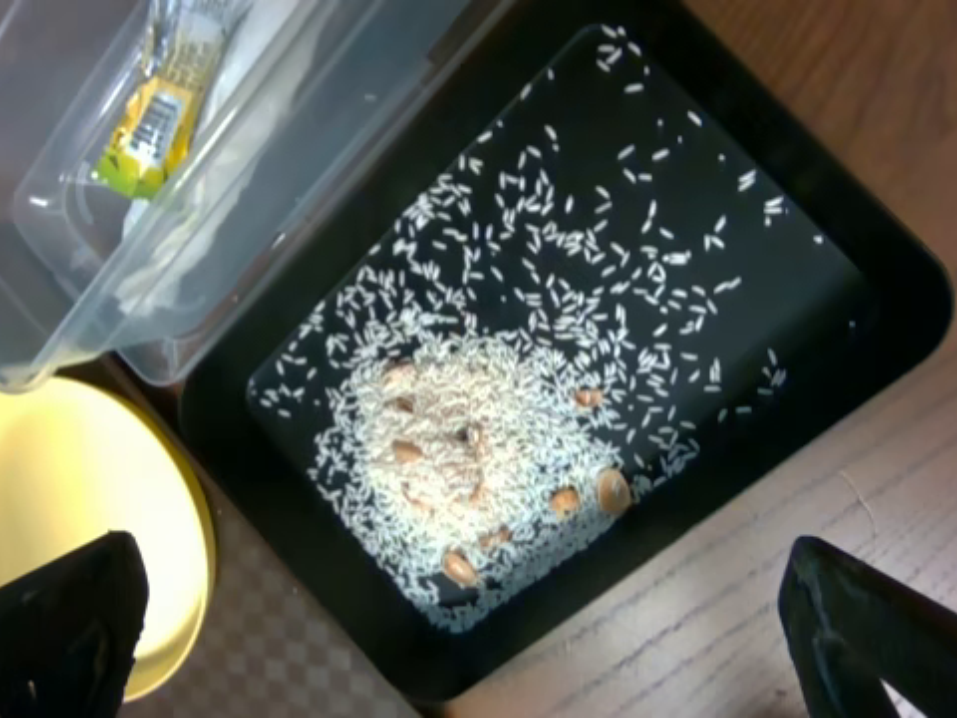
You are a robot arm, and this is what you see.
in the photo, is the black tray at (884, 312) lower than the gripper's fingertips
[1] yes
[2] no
2
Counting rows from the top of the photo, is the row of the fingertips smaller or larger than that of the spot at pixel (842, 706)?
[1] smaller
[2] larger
1
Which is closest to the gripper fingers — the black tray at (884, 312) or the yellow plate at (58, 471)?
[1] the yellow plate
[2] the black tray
2
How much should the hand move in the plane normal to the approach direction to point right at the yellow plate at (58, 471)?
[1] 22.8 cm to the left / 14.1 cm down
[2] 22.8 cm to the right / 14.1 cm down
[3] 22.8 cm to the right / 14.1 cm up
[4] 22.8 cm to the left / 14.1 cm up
1
